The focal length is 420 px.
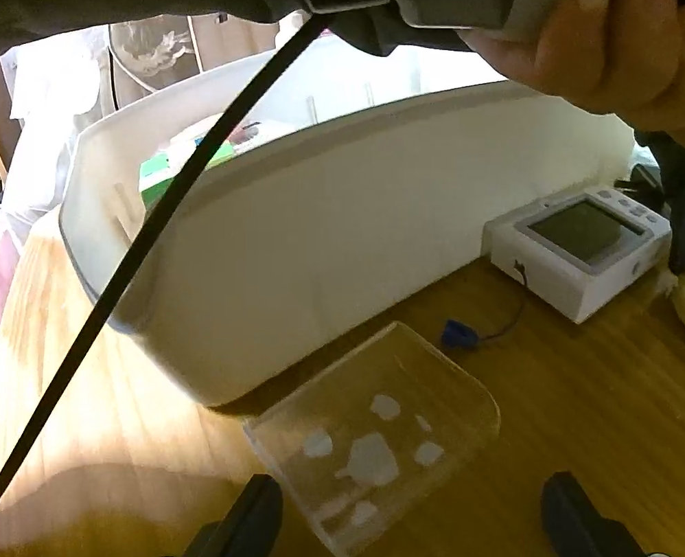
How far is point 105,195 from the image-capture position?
257mm

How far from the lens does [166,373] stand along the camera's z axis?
13.3 centimetres

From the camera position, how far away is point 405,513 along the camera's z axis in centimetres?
10.9

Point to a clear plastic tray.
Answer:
(381, 439)

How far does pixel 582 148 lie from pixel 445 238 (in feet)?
0.313

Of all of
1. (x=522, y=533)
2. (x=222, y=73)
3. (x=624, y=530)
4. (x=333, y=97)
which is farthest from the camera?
(x=333, y=97)

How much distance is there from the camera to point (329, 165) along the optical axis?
0.396 feet

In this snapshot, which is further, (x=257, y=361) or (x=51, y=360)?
(x=51, y=360)

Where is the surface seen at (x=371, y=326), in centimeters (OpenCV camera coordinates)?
(1.2, 1.9, 17.0)

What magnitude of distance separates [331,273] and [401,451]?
0.063 m

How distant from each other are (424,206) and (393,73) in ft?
0.911

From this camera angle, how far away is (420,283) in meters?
0.175

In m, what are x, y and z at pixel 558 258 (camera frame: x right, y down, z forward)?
(0.083, -0.011, 0.151)

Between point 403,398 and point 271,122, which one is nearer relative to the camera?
point 403,398

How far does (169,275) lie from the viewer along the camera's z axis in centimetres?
10.8

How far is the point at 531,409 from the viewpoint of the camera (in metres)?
0.128

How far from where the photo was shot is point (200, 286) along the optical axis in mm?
117

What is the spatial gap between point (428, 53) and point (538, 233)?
0.918 feet
